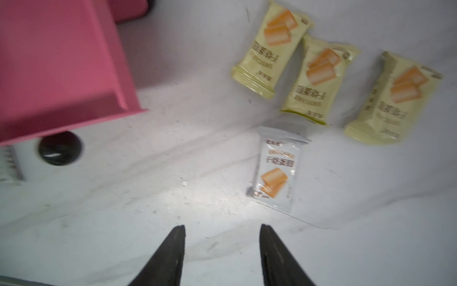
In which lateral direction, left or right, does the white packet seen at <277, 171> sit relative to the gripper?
right
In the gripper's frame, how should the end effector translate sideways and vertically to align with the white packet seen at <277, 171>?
right 0.061 metres, then down 0.024 metres
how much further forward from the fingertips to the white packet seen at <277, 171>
0.093 metres
